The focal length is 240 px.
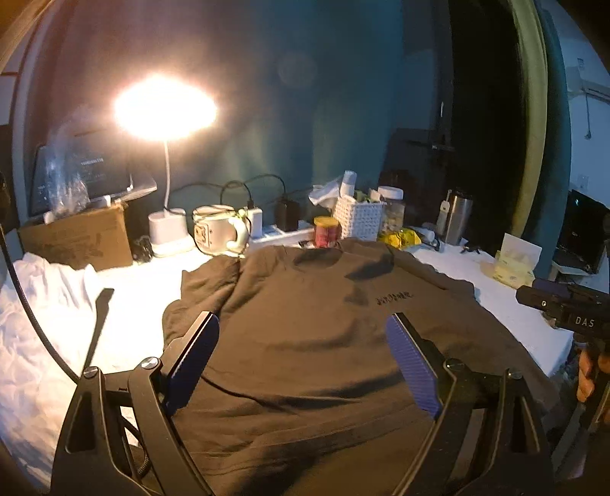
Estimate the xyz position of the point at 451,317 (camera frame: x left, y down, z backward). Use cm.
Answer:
(-24.7, 10.8, -32.5)

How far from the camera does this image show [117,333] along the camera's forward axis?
0.239 metres

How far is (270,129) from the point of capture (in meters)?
0.445

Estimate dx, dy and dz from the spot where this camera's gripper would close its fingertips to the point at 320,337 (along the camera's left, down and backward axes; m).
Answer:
(-0.022, 0.076, -0.161)

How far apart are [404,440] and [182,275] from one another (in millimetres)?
405

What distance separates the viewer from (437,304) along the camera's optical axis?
0.357 meters

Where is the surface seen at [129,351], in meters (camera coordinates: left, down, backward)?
(0.223, 0.127, -0.219)

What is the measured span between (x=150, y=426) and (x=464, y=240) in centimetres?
84.2

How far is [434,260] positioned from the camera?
0.521 m

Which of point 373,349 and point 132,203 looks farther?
point 132,203

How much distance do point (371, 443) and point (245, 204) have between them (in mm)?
506

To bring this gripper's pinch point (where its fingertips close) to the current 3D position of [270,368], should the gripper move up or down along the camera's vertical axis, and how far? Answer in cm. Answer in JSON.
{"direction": "down", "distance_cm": 9.8}

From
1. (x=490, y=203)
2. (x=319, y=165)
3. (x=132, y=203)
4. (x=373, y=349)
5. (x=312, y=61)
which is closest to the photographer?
(x=373, y=349)

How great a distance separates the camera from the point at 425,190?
2.391 feet

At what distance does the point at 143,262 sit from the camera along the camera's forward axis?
0.403m

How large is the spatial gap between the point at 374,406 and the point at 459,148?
2.680 ft

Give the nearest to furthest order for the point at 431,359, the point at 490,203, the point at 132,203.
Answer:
the point at 431,359 < the point at 132,203 < the point at 490,203

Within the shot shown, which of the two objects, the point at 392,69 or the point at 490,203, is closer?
the point at 392,69

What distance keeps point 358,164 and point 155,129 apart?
1.503 feet

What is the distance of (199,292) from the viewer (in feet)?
1.086

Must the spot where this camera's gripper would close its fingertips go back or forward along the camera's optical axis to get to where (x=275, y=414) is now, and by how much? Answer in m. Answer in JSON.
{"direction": "forward", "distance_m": 0.062}

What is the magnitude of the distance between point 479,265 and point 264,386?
1.988ft

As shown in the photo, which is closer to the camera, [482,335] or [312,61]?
[482,335]

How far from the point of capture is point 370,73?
38.9 centimetres

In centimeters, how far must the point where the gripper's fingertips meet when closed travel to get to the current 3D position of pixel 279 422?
14.3

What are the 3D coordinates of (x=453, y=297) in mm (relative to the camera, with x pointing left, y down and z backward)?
(-274, 83, -363)

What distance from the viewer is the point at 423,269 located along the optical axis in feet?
1.436
